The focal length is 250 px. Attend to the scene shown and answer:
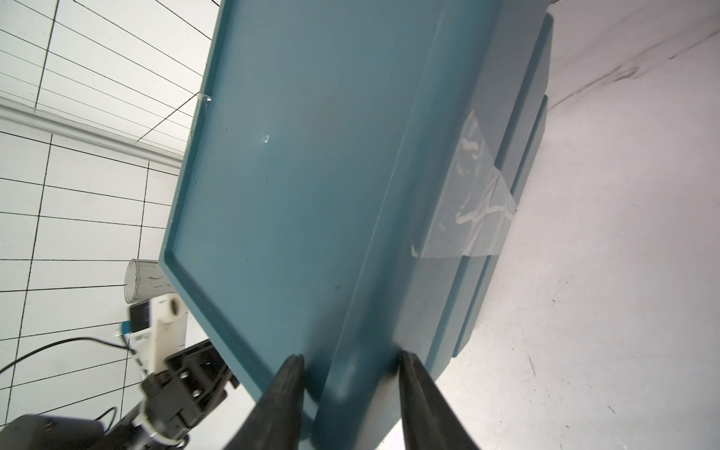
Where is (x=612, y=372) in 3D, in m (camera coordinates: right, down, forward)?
(0.208, 0.109, 0.200)

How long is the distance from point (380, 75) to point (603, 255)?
24.6 centimetres

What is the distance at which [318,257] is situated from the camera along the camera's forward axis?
0.10 m

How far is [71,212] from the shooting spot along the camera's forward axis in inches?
21.80

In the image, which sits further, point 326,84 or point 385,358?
point 326,84

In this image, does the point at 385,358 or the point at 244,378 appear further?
the point at 244,378

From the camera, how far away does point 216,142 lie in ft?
0.53

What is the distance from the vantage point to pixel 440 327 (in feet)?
0.43

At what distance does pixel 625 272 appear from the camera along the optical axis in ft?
0.66

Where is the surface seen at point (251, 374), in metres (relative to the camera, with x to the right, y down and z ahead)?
(-0.043, 0.060, 0.109)

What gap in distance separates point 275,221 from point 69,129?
73.3cm

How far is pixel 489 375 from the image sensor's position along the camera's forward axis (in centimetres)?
24.7

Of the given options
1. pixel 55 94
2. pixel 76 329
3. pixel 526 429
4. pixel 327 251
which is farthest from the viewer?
pixel 76 329

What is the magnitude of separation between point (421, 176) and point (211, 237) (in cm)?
13.5

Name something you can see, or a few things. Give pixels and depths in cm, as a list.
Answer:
- teal drawer cabinet (312,175): 10.8 cm

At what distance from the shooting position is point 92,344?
22.48 inches

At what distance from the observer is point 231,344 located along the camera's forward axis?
123 millimetres

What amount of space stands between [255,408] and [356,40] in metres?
0.12
